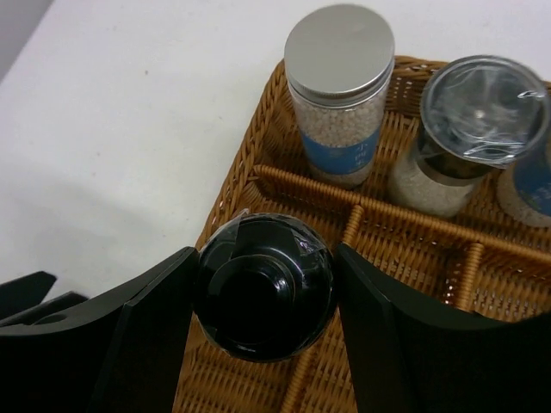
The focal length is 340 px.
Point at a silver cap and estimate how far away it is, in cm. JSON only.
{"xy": [339, 49], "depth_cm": 17.5}
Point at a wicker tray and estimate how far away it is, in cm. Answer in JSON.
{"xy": [500, 266], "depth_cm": 26.0}
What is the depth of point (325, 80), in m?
0.172
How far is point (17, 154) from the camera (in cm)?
40.3
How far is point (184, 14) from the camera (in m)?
0.417
